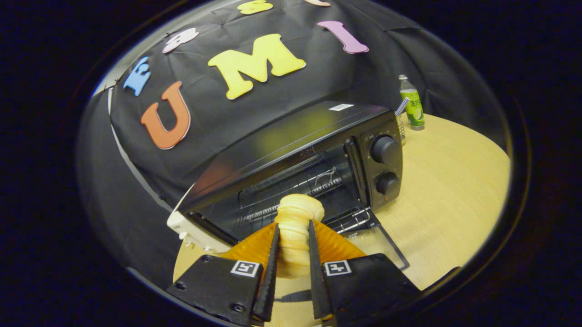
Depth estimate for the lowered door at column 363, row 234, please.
About 19.8 cm.
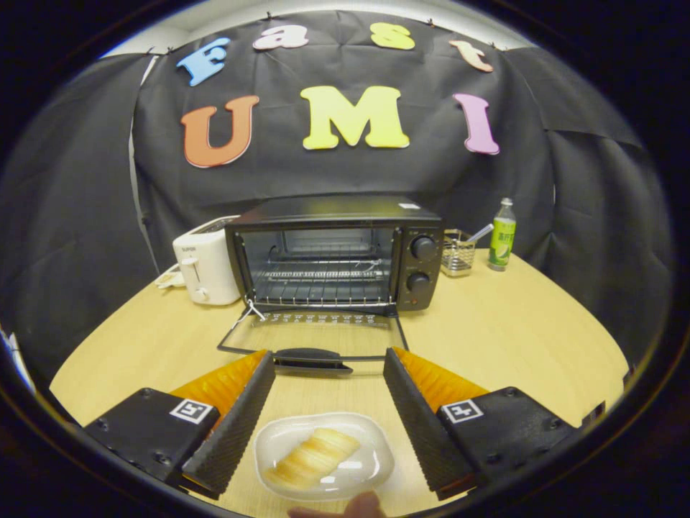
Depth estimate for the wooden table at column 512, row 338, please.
About 27.6 cm.
